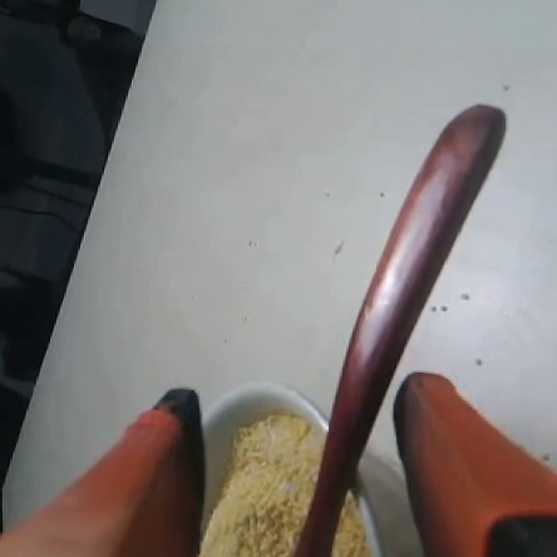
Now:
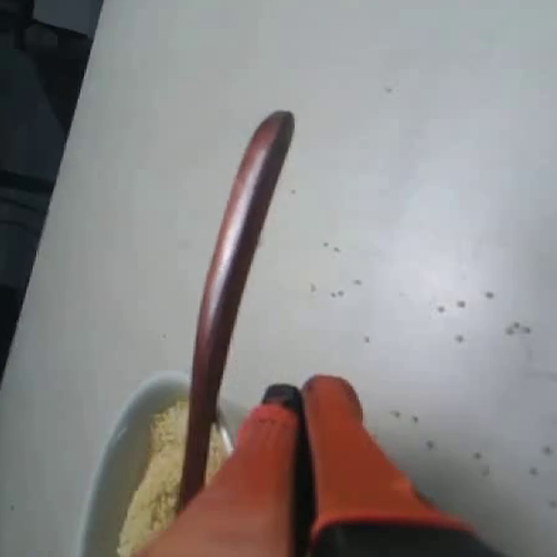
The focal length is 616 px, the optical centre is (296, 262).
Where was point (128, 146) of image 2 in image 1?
[185, 142]
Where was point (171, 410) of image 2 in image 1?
[260, 425]
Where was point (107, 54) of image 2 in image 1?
[162, 48]
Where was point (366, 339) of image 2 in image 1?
[478, 361]
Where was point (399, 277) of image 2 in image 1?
[522, 296]
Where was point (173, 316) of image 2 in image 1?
[236, 320]
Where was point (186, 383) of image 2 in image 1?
[287, 400]
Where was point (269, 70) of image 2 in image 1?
[354, 67]
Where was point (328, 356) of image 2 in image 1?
hidden
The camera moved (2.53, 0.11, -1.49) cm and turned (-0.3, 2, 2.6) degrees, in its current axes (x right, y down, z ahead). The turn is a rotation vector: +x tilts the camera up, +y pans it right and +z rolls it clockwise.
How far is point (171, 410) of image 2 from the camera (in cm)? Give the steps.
In image 1: (260, 425)
Lens distortion: small
Corrected for the turn = (260, 425) rotated by (0.3, -2, -2.6) degrees = (246, 424)
Shift in x = 246 − 171 = 75 px
Pixels from centre = 246 − 296 = -50 px
Depth = (focal length × move right − pixels from centre × move ahead) / shift = (616 × 2.53 − (-50) × (-1.49)) / 75 = (1558.48 − 74.5) / 75 = 1483.98 / 75 = 19.8 cm
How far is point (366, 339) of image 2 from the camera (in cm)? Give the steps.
In image 1: (478, 361)
Lens distortion: small
Corrected for the turn = (478, 361) rotated by (0.3, -2, -2.6) degrees = (459, 349)
Shift in x = 459 − 366 = 93 px
Pixels from centre = 459 − 296 = 163 px
Depth = (focal length × move right − pixels from centre × move ahead) / shift = (616 × 2.53 − 163 × (-1.49)) / 93 = (1558.48 − (-242.87)) / 93 = 1801.35 / 93 = 19.4 cm
